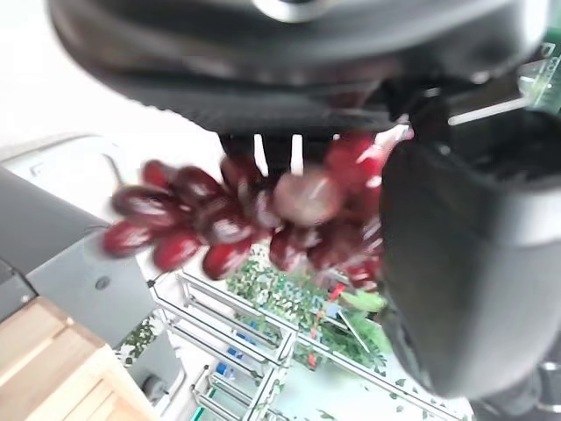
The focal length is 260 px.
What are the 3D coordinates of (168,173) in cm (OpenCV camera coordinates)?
(-4.6, -1.7, 9.8)

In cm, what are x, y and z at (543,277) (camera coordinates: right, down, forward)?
(5.1, 1.2, 5.4)

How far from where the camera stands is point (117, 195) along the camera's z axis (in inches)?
3.63

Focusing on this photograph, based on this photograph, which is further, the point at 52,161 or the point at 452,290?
the point at 52,161

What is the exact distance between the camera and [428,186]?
5.7 cm

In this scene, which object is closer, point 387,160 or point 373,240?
point 387,160

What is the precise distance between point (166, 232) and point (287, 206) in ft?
0.14

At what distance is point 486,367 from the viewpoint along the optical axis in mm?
65

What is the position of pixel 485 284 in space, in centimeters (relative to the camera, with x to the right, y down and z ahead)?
(4.0, 1.4, 5.6)

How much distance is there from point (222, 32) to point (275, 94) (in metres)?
0.01

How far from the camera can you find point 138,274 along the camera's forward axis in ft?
1.77

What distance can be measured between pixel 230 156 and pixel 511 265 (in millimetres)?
96

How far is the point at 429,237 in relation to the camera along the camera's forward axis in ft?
0.20

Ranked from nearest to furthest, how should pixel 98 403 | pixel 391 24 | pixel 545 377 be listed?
pixel 391 24 < pixel 545 377 < pixel 98 403

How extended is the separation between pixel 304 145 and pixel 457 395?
0.09 meters

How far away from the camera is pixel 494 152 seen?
54 millimetres

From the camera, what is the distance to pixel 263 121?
73mm

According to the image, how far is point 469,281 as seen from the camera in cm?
5.8

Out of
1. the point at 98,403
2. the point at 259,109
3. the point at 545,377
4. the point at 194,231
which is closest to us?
the point at 259,109

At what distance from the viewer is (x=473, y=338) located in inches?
2.45

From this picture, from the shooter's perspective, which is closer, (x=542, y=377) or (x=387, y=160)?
(x=387, y=160)

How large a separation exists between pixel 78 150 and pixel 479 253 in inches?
35.22

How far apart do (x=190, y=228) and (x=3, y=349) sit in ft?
1.29
